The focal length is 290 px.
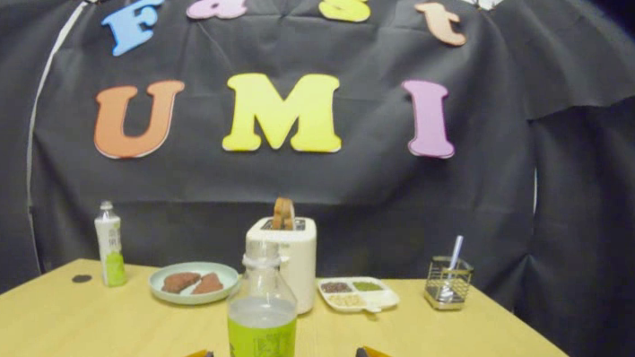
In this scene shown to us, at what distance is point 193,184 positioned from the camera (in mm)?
778

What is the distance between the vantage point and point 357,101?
33.63 inches

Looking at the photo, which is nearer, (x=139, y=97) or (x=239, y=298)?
(x=239, y=298)

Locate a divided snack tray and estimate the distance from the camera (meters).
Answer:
[357,293], 0.537 meters

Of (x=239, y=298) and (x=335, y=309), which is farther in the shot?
(x=335, y=309)

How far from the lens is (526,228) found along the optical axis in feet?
2.75

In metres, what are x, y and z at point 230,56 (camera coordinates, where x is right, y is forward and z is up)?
(-0.258, 0.829, 0.473)

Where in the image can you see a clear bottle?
[262,334]

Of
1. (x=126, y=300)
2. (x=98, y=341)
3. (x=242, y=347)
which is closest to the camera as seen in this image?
(x=242, y=347)

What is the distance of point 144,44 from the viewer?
2.589 ft

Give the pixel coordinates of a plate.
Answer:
(194, 282)

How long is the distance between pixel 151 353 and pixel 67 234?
2.388ft

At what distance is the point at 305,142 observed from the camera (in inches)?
32.81

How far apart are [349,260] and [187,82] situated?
31.82 inches

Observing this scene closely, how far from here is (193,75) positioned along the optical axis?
0.81 metres

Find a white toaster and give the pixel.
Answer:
[288,257]

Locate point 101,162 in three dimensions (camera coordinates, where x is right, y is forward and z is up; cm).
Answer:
(-66.6, 72.9, 10.2)

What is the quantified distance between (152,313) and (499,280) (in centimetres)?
106.5

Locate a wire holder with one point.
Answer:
[448, 282]

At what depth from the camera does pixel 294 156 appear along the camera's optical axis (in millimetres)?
823

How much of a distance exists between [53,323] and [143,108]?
2.452 ft

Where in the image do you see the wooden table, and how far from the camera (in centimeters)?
[65, 343], 23.1 centimeters

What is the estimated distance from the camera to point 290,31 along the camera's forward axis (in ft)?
2.76
